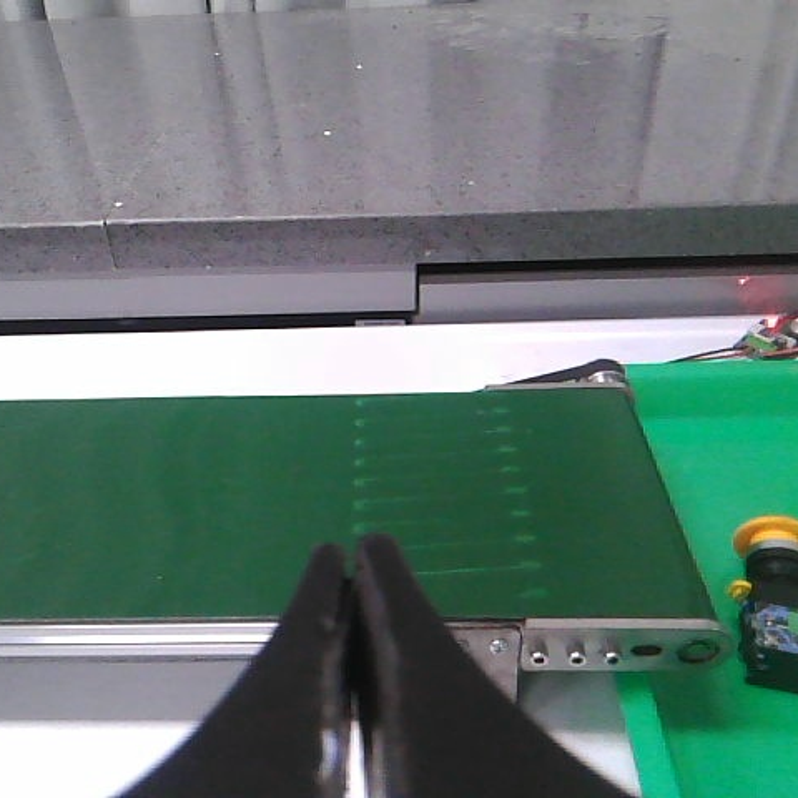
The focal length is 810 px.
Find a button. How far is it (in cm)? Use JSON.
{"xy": [783, 602], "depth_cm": 36.7}
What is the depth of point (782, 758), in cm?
34.3
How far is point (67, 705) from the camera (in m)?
0.391
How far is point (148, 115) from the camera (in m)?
0.767
